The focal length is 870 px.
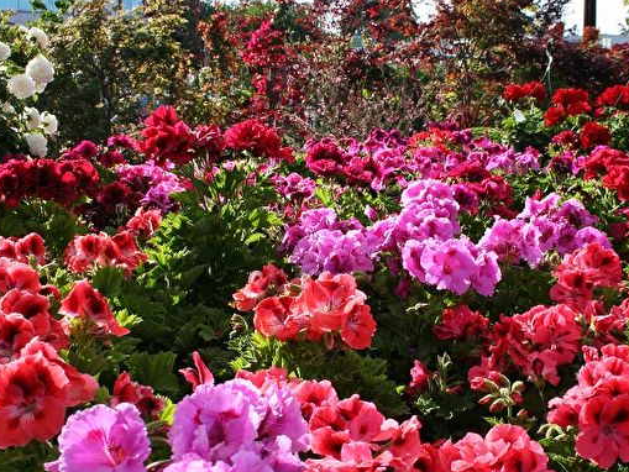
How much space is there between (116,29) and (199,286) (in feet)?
22.5

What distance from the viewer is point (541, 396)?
2.01 meters

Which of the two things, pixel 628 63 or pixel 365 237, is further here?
pixel 628 63

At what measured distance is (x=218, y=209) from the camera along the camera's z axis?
3.12m

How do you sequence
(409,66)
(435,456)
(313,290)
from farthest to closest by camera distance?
(409,66) > (313,290) > (435,456)

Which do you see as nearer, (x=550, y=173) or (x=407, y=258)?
(x=407, y=258)

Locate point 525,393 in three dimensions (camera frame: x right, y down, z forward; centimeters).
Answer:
(56, 42, 226)

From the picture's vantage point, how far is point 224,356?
2334 mm

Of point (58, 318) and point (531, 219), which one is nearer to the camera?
point (58, 318)

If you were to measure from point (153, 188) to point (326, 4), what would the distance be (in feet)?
24.6

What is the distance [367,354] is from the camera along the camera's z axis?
8.33 feet

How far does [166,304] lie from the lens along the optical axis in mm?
2761

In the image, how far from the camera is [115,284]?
8.35ft

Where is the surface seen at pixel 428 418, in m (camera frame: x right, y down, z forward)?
(0.30, 0.48, 2.25)

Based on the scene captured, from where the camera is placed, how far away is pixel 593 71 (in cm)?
1296

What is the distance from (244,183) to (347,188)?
43.0 inches

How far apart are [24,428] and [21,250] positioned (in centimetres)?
124

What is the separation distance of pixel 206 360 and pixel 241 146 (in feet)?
3.76

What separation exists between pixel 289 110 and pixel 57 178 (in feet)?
21.2

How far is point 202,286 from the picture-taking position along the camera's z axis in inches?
119

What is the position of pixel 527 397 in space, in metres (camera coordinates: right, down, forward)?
(0.55, 0.42, 2.20)

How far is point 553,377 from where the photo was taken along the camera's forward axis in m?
2.05

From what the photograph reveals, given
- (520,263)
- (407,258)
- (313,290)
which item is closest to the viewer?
(313,290)
